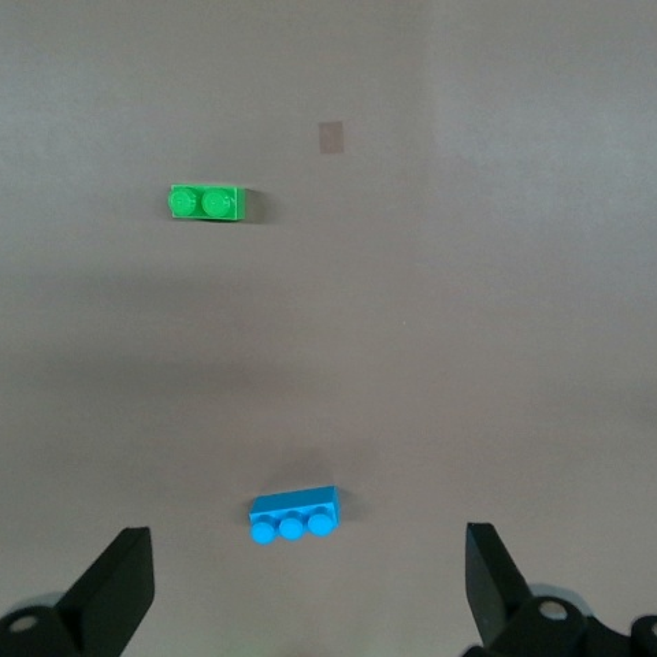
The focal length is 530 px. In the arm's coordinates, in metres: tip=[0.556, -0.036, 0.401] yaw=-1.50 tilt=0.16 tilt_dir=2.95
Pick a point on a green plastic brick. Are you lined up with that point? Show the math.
Green plastic brick: pixel (190, 201)
Going straight down, the gripper lands at: (352, 298)
Gap right in the picture ≈ -0.147 m
Gap up in the picture ≈ 0.102 m
Picture right, in the arm's axes = (cos(yaw), sin(yaw)) = (cos(-1.50), sin(-1.50)) = (0.071, -0.997)
Picture up, in the arm's axes = (-sin(yaw), cos(yaw)) = (0.997, 0.071)
Move = gap right × picture right + gap up × picture up = -0.147 × (0.071, -0.997) + 0.102 × (0.997, 0.071) = (0.091, 0.154) m
Target = tip + move = (0.556, -0.036) + (0.091, 0.154) = (0.647, 0.118) m
Length of the move = √(0.091² + 0.154²) = 0.179 m
Lined up (within 0.02 m)? 0.179 ≥ 0.02, so no
